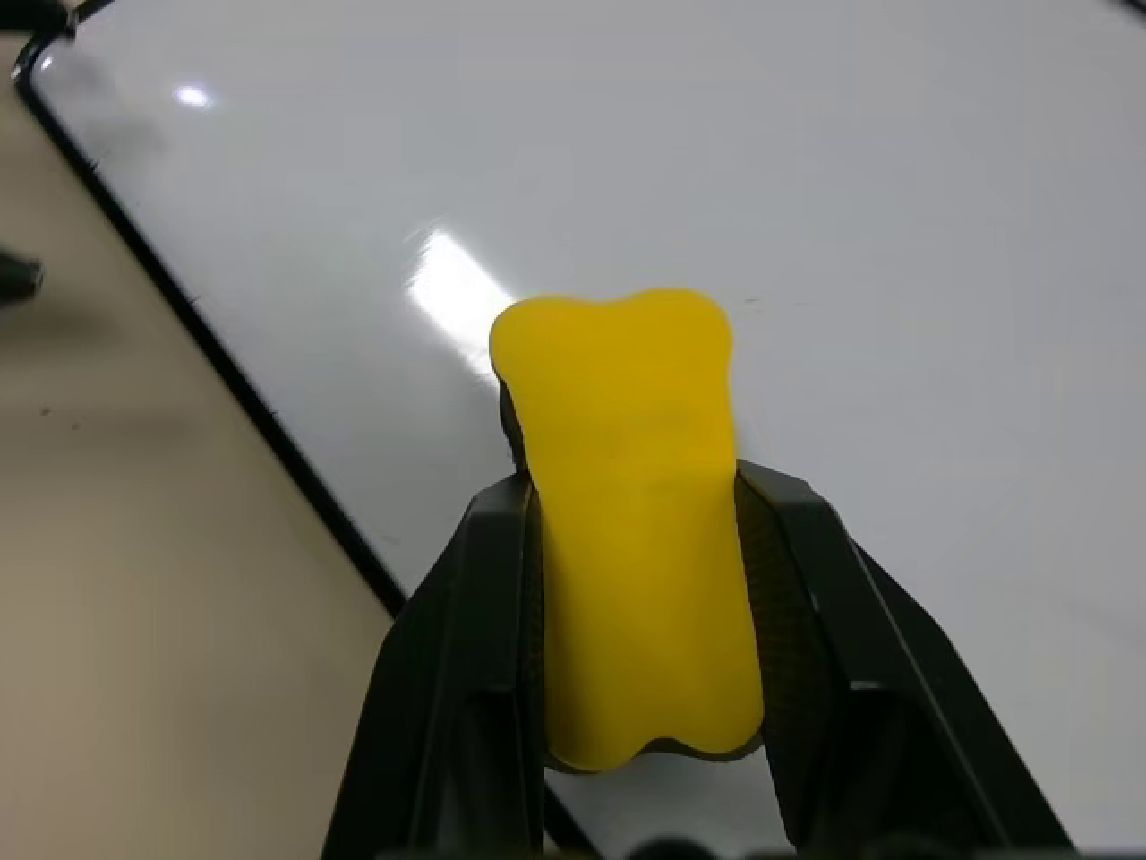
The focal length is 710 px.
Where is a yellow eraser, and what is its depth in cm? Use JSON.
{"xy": [627, 520], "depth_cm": 9.2}
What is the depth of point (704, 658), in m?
0.086
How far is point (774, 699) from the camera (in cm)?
7.9
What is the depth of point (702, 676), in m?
0.085
